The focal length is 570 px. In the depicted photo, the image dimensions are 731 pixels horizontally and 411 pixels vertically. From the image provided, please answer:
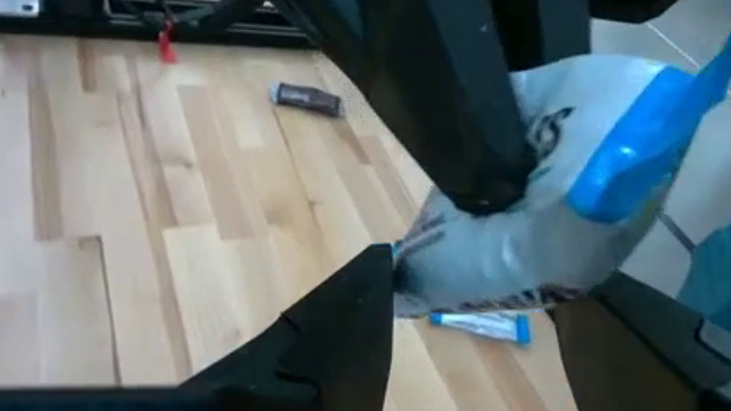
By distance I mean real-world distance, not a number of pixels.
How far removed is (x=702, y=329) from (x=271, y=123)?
577 mm

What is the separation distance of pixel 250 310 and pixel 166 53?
0.34 meters

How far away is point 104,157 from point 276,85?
0.712 feet

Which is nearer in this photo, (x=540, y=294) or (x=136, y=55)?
(x=540, y=294)

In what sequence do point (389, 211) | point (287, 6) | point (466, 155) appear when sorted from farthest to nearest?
point (389, 211), point (287, 6), point (466, 155)

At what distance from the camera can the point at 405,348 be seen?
46.8 centimetres

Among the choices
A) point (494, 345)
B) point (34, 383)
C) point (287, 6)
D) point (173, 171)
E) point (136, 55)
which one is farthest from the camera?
point (136, 55)

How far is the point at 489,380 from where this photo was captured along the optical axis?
46.9cm

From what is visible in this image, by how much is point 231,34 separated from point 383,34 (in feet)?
2.15

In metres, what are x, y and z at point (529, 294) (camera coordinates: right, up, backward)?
(0.023, -0.012, -0.077)

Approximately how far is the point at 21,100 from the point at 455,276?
1.844 ft

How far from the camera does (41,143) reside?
0.51 m

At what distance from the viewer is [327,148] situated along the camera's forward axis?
619 mm

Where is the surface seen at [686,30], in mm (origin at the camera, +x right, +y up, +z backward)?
(2311, 1257, -3806)

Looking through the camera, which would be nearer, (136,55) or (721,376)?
(721,376)

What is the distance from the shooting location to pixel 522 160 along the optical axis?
0.08 metres

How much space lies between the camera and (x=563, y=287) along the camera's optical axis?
74 mm

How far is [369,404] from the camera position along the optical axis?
0.08 m

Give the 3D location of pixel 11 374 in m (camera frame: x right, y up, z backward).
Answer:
(-0.215, -0.103, -0.376)

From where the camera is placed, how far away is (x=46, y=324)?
0.40m

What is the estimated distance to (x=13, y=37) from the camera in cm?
59.3

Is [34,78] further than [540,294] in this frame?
Yes

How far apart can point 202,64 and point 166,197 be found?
217 mm
